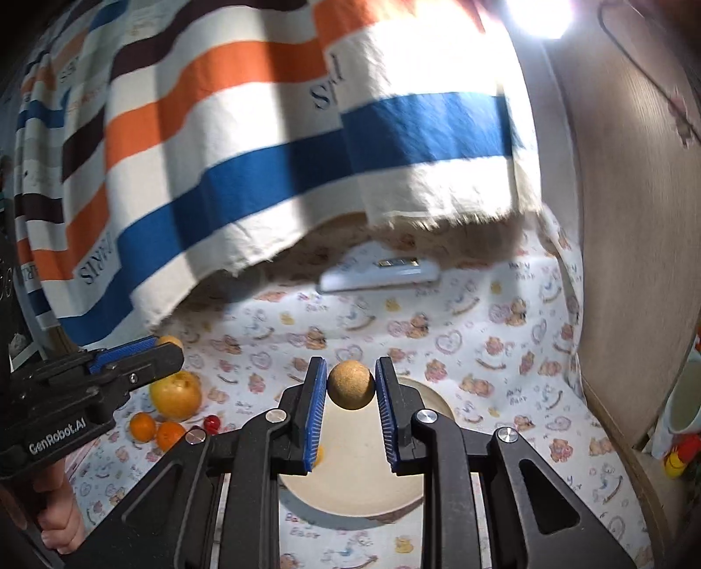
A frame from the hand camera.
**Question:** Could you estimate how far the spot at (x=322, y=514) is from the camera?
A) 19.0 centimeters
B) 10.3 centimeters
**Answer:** A)

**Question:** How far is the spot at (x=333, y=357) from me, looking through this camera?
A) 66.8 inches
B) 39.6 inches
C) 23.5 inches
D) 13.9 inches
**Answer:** D)

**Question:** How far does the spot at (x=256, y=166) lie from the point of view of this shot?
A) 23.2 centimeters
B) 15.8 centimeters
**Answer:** A)

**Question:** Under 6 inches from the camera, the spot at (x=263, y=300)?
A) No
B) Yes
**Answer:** A)

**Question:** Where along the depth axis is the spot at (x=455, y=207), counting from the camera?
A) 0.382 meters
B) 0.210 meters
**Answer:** B)

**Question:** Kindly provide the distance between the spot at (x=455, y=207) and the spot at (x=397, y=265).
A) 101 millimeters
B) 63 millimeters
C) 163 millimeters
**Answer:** A)

